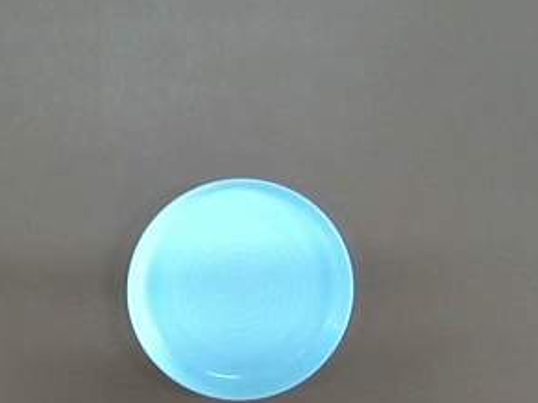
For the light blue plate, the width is 18.3 centimetres.
